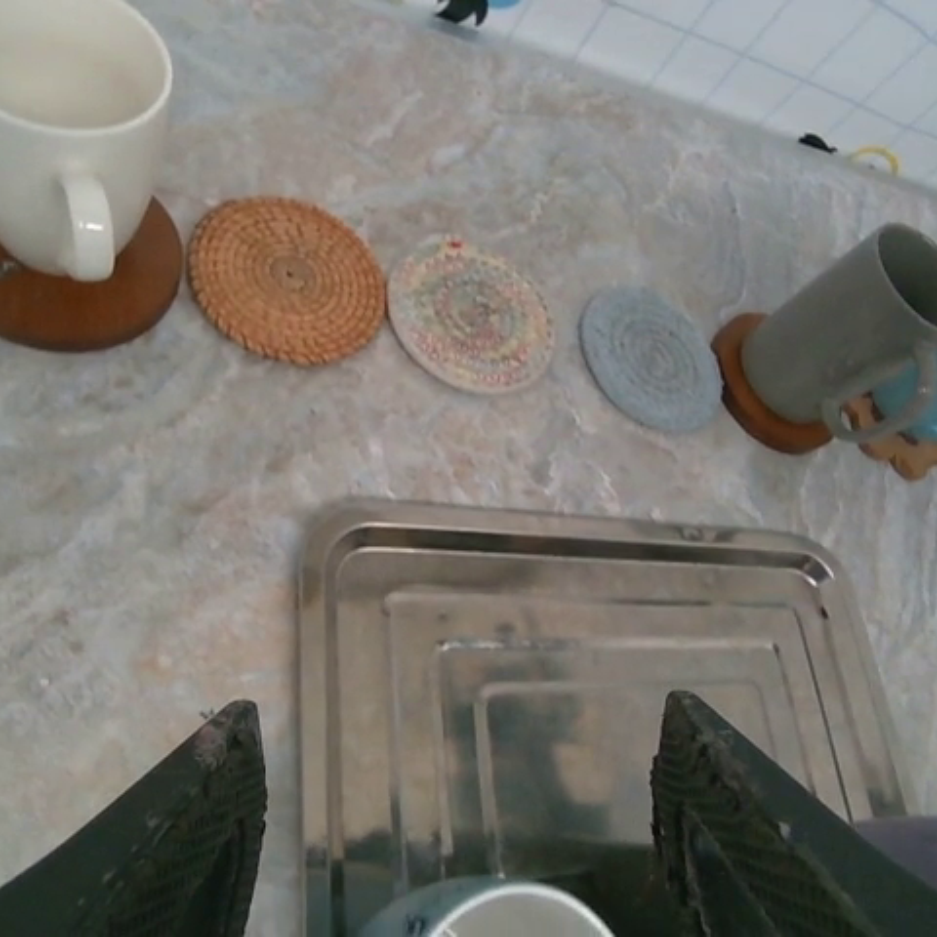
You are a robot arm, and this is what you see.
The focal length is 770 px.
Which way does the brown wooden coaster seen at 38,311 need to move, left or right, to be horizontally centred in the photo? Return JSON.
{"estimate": "right"}
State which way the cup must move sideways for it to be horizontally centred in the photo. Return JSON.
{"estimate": "right"}
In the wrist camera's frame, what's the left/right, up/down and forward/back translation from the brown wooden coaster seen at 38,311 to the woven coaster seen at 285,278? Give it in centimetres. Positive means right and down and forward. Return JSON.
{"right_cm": 9.7, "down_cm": -3.2, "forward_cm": 6.9}
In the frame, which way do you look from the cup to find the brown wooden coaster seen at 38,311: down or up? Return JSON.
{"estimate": "down"}
